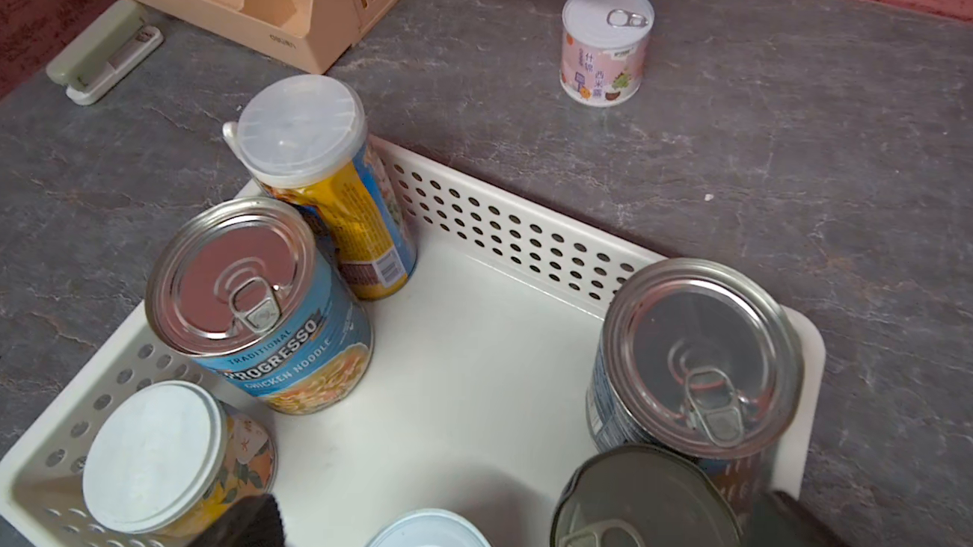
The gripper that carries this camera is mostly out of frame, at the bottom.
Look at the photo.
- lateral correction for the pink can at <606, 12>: right by 8 cm
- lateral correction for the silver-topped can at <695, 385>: right by 8 cm
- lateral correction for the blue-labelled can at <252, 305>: left by 13 cm
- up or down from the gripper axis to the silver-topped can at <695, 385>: down
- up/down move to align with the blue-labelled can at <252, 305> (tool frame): down by 5 cm
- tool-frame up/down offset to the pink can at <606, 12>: up by 6 cm
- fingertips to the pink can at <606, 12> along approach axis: 39 cm
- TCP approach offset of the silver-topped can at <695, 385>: 11 cm
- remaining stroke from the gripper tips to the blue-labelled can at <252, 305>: 15 cm
